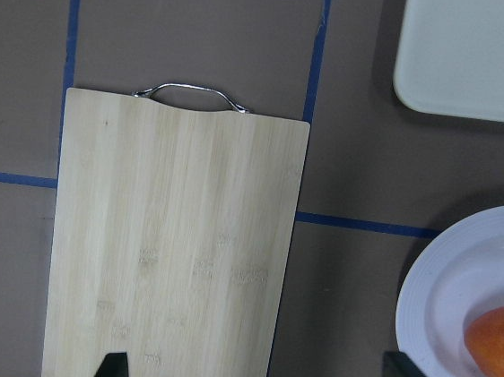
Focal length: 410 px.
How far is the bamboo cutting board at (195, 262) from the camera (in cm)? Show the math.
Actual span ≈ 23.9 cm
Edge pixels: (53, 241), (282, 276)
Apparent span = √((282 − 53)² + (276 − 241)²) = 232 px
Distance = focal length × actual span ÷ apparent span = 410 × 23.9 ÷ 232 = 42.2 cm
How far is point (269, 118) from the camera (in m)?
0.401
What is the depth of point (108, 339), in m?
0.441
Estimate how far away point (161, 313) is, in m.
0.435
